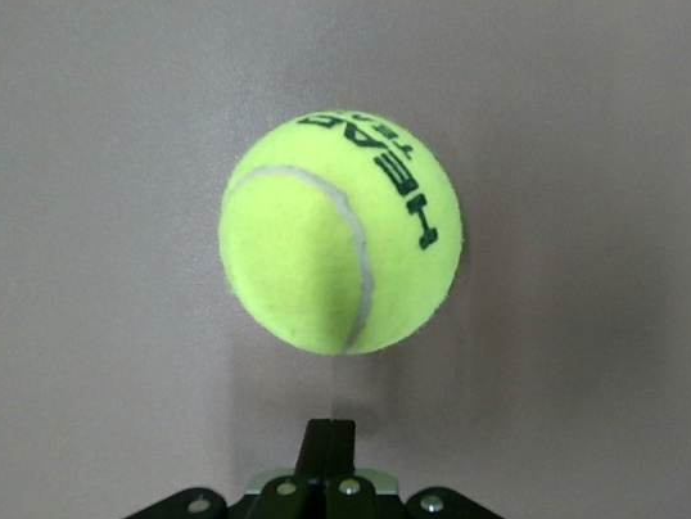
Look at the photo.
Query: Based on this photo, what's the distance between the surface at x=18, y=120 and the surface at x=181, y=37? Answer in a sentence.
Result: My estimate is 6.2 cm.
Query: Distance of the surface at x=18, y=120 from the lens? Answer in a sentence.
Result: It's 17.1 cm away.
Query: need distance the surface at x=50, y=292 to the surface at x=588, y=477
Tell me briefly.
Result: 19.7 cm
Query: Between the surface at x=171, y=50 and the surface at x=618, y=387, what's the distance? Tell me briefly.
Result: About 18.8 cm, straight-line.
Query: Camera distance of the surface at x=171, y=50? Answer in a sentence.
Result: The camera is 16.6 cm from the surface at x=171, y=50.
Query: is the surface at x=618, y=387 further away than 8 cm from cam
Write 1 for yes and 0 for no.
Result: 1
